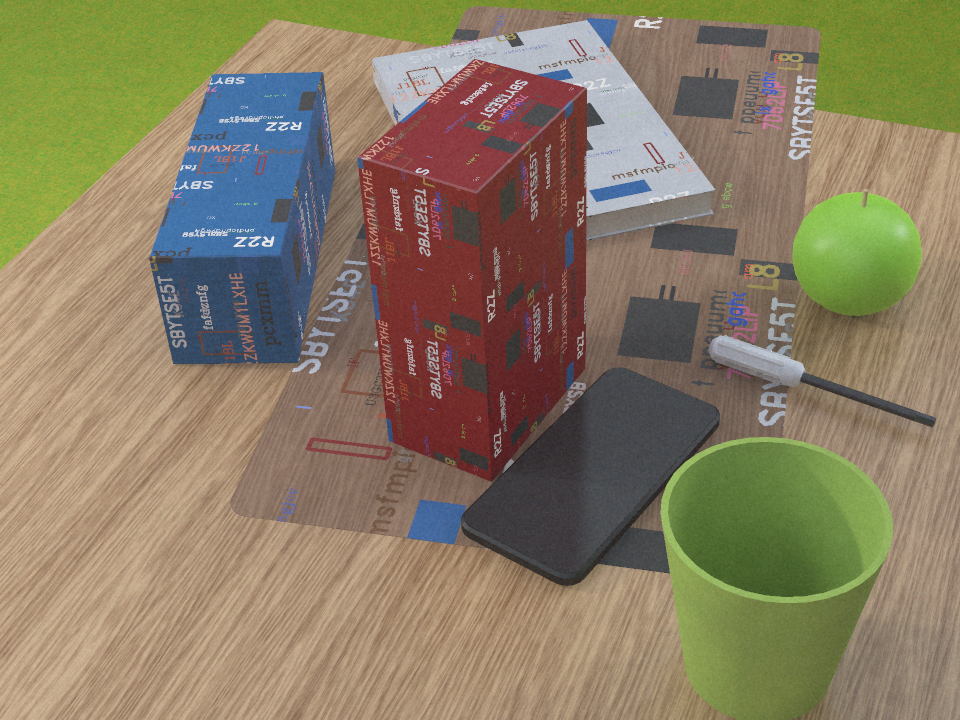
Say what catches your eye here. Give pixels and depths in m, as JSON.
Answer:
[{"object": "phone", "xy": [590, 475], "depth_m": 0.737}, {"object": "cup", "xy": [770, 547], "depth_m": 0.657}]

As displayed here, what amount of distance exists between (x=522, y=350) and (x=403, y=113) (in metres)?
0.314

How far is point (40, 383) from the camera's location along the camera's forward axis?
2.698 ft

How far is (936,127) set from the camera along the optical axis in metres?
2.205

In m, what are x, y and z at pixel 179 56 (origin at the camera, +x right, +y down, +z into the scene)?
(-0.497, -0.502, 2.470)

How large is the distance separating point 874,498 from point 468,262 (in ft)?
0.661

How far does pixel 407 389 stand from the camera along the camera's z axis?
740 mm

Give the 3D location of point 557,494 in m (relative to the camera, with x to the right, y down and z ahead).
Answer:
(0.038, 0.066, 0.728)

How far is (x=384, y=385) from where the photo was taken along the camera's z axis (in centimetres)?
74.8

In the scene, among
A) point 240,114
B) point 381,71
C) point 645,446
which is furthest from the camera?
point 381,71

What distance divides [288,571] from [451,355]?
0.129m

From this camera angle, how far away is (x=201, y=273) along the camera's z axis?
787 millimetres

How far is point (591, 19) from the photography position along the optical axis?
112.0cm

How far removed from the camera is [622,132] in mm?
961

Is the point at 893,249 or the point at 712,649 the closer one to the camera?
the point at 712,649

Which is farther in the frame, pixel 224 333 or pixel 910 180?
pixel 910 180

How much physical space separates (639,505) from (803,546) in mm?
97

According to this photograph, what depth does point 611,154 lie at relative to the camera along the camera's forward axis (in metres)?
0.942
